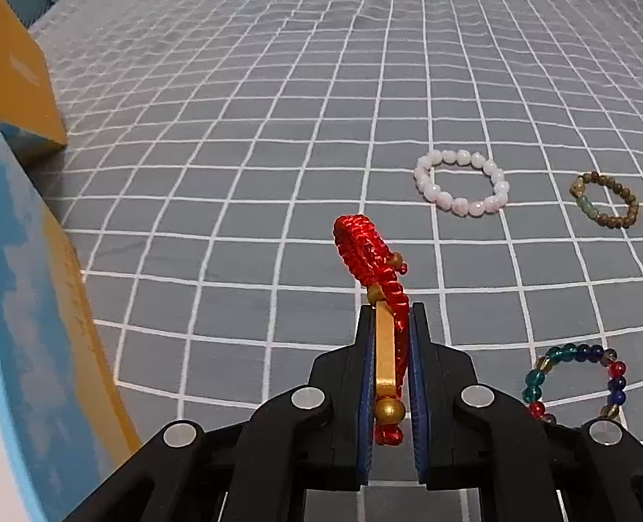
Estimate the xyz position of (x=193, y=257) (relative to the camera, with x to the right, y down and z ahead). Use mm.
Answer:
(-87, -1, 271)

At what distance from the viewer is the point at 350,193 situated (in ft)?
0.966

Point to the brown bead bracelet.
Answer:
[605, 200]

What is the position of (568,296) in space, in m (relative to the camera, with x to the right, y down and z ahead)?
(0.152, 0.025, 0.224)

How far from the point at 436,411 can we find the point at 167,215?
0.269 m

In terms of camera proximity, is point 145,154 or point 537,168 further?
point 145,154

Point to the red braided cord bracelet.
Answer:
[372, 262]

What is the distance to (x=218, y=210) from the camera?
295mm

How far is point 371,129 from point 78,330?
277 millimetres

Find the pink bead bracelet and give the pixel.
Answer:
(462, 182)

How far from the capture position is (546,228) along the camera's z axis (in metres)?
0.256

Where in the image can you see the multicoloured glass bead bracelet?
(576, 380)

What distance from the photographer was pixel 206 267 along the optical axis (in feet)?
0.870

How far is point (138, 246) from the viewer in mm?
281

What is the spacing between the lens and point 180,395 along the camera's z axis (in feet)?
0.716

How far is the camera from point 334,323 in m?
0.234

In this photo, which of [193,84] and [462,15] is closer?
[193,84]

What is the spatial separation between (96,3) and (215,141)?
0.721 m

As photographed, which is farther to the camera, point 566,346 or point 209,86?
point 209,86

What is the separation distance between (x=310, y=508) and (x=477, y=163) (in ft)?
0.874

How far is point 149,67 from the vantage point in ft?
1.567

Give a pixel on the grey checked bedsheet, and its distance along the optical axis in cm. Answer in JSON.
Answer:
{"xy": [326, 51], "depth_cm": 45.1}
